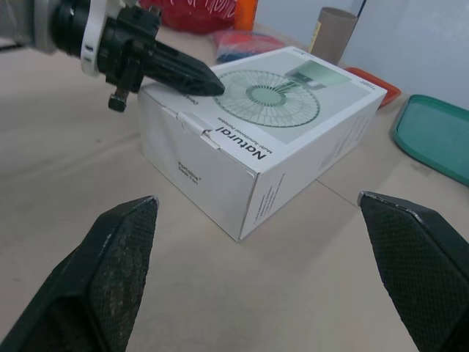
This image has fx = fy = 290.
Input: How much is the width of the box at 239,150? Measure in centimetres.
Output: Maybe 16.4 centimetres.
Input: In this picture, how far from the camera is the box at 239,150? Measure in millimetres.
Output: I'd estimate 223 millimetres.
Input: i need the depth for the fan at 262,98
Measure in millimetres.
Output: I'd say 287 millimetres.
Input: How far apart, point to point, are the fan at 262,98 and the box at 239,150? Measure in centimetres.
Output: They're about 8.9 centimetres apart.
